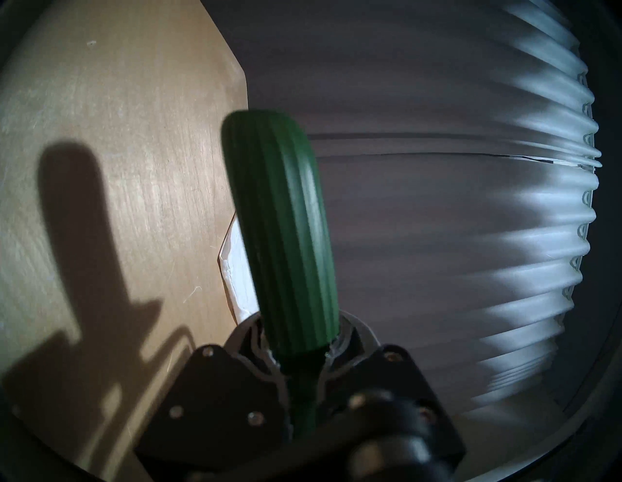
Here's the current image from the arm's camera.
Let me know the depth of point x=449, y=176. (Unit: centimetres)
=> Approximately 100.2 centimetres.
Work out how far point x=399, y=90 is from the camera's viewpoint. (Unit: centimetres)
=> 87.2 centimetres, roughly.
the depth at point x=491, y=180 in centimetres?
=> Around 102.2 centimetres.
